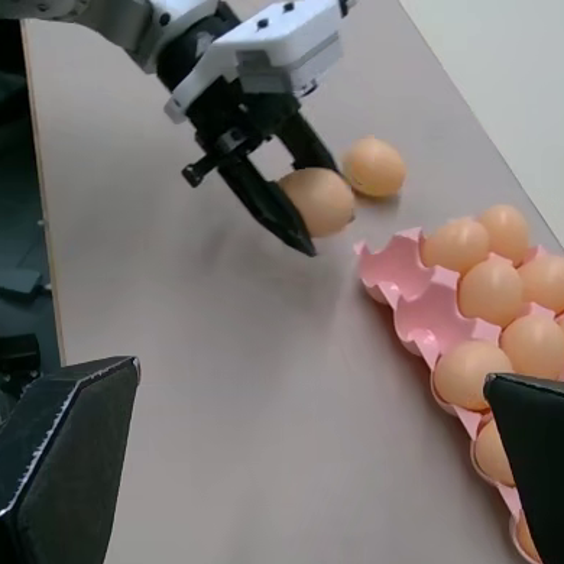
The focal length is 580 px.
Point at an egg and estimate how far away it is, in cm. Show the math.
Pixel: (460, 372)
Endpoints: (450, 402), (488, 344)
Size in pixels = sqrt((488 - 450)**2 + (402 - 344)**2) = 69 px
True size ~ 4.0 cm
Depth = focal length * true size / size in pixels = 580 * 4.0 / 69 = 33.6 cm
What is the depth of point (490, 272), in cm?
35.8
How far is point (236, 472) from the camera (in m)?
0.31
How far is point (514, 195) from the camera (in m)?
0.48
